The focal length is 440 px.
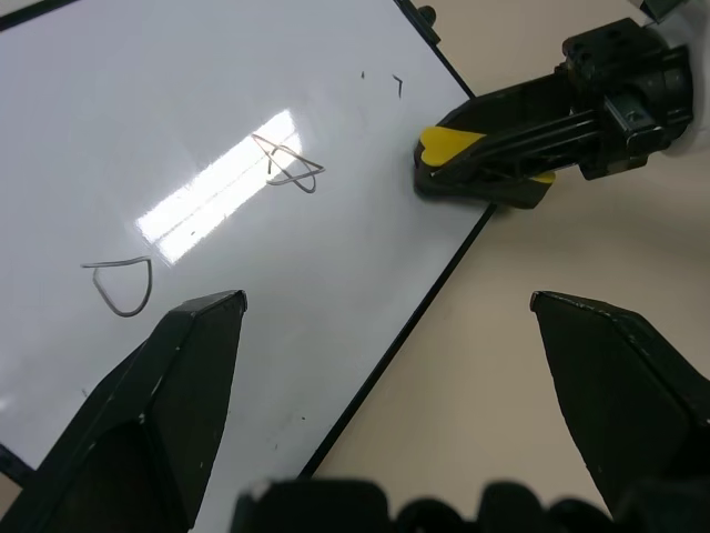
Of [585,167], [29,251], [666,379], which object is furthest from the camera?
[585,167]

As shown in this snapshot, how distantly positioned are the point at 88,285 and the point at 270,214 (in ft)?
0.254

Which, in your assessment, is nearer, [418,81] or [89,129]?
[89,129]

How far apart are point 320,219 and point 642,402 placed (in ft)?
0.530

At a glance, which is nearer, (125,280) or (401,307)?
(125,280)

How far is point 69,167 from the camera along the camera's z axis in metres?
0.158

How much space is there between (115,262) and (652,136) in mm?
218

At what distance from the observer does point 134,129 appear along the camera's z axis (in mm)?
173

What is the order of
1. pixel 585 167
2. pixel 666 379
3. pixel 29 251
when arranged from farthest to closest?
pixel 585 167, pixel 29 251, pixel 666 379

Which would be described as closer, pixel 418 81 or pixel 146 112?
pixel 146 112

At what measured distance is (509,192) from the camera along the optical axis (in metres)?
0.217

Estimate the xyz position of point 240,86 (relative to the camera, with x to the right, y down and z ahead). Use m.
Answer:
(-0.053, -0.084, 0.200)

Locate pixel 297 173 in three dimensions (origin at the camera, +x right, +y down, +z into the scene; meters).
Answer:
(-0.027, -0.045, 0.208)

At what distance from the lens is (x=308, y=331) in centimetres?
19.6

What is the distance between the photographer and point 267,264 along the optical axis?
193mm

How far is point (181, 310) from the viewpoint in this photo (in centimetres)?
7.9

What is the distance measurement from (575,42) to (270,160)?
0.150 meters

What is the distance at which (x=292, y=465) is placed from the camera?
180 millimetres

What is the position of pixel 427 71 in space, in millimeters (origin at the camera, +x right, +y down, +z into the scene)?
(43, -117, 258)

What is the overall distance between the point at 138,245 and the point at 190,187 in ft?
0.107

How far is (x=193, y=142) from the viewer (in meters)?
0.185

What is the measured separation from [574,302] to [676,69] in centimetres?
15.7

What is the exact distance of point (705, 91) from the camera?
0.176m
